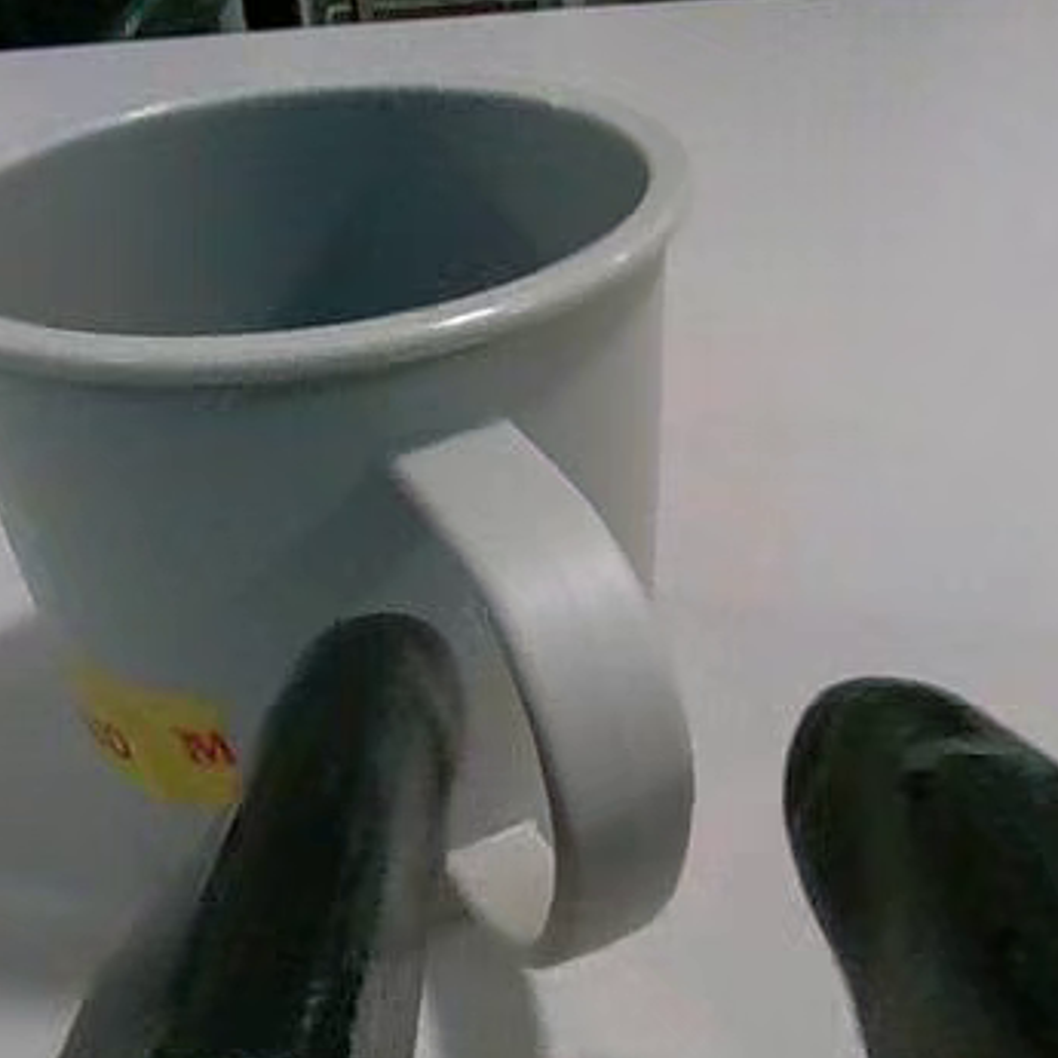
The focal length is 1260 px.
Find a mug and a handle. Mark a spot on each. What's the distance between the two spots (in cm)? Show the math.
Mug: pixel (302, 363), depth ~ 10.6 cm
Handle: pixel (553, 578), depth ~ 10.3 cm
Offset in the image plane ~ 2.8 cm
Depth offset = 10.6 - 10.3 = 0.3 cm
Straight-line distance = sqrt(offset in the image plane**2 + depth offset**2) = sqrt(2.8**2 + 0.3**2) = 2.8 cm
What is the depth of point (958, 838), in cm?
7.3
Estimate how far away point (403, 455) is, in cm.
11.2
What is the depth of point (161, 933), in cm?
6.6
